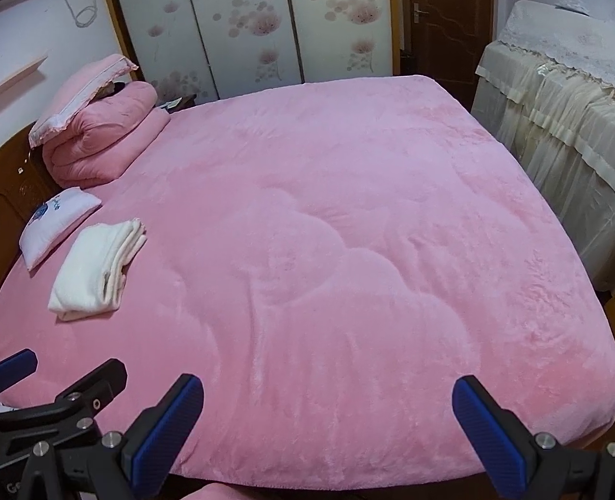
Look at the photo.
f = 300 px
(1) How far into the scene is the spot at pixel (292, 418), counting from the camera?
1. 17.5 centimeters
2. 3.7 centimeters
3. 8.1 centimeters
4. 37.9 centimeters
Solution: 4. 37.9 centimeters
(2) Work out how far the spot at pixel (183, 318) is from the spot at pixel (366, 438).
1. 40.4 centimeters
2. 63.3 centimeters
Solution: 1. 40.4 centimeters
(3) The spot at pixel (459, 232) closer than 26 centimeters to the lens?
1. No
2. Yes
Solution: 1. No
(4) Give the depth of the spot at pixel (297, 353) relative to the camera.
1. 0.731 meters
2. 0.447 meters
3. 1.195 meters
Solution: 2. 0.447 meters
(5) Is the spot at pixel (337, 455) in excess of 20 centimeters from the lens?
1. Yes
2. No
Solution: 1. Yes
